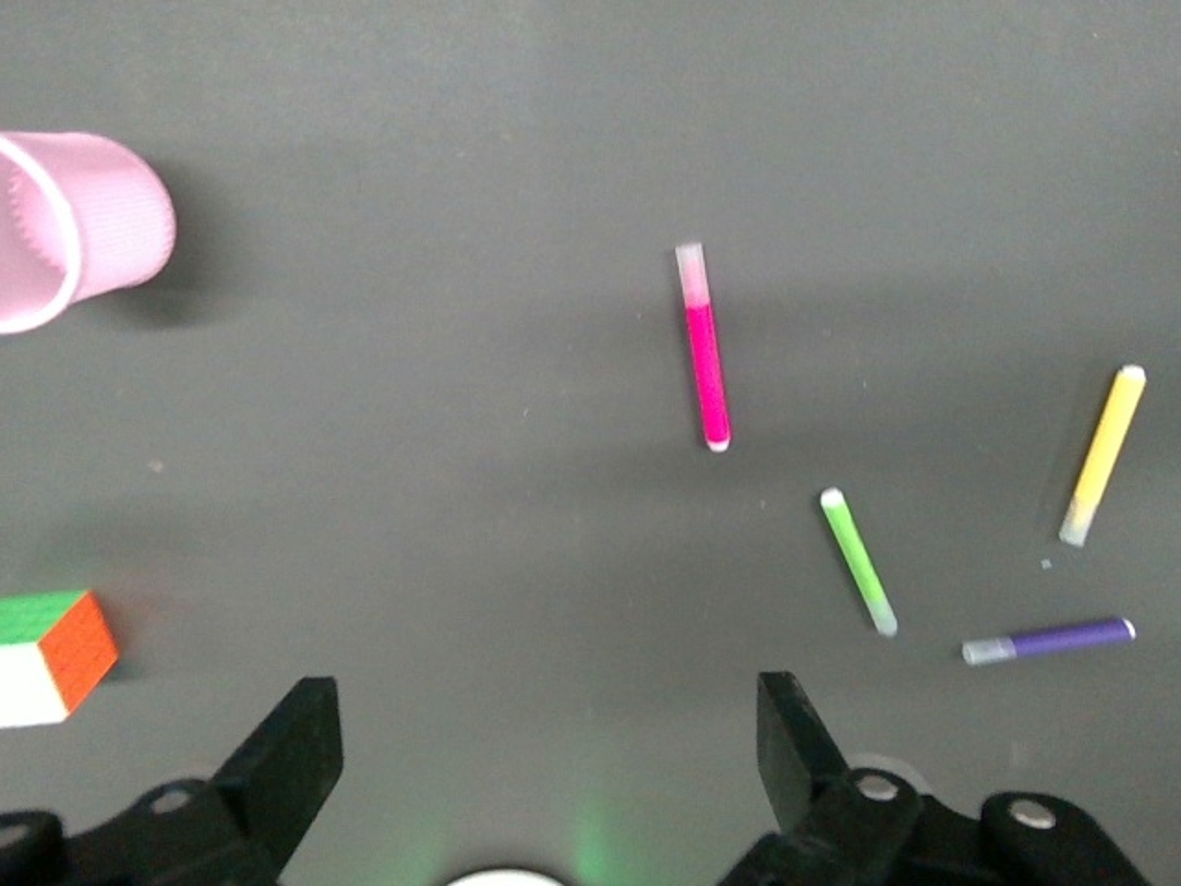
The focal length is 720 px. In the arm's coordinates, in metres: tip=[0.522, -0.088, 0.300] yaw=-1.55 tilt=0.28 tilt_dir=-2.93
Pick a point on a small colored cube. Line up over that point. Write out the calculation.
Small colored cube: at (59, 650)
Where the gripper would land: (551, 378)
Error right in the picture ≈ -0.319 m
Error up in the picture ≈ -0.154 m
Picture right, in the arm's axes = (cos(yaw), sin(yaw)) = (cos(-1.55), sin(-1.55)) = (0.021, -1.000)
Picture up, in the arm's axes = (-sin(yaw), cos(yaw)) = (1.000, 0.021)
Move = error right × picture right + error up × picture up = -0.319 × (0.021, -1.000) + (-0.154) × (1.000, 0.021) = (-0.161, 0.316) m
New position = tip + move = (0.522, -0.088) + (-0.161, 0.316) = (0.361, 0.228) m
Length of the move = √((-0.161)² + 0.316²) = 0.355 m
Already lined up (within 0.02 m)? 0.355 ≥ 0.02, so no
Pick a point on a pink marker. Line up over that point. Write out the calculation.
Pink marker: at (698, 312)
Where the gripper would land: (551, 378)
Error right in the picture ≈ 0.090 m
Error up in the picture ≈ 0.039 m
Picture right, in the arm's axes = (cos(yaw), sin(yaw)) = (cos(-1.55), sin(-1.55)) = (0.021, -1.000)
Picture up, in the arm's axes = (-sin(yaw), cos(yaw)) = (1.000, 0.021)
Move = error right × picture right + error up × picture up = 0.090 × (0.021, -1.000) + 0.039 × (1.000, 0.021) = (0.041, -0.089) m
New position = tip + move = (0.522, -0.088) + (0.041, -0.089) = (0.563, -0.177) m
Length of the move = √(0.041² + (-0.089)²) = 0.098 m
Already lined up (within 0.02 m)? 0.098 ≥ 0.02, so no
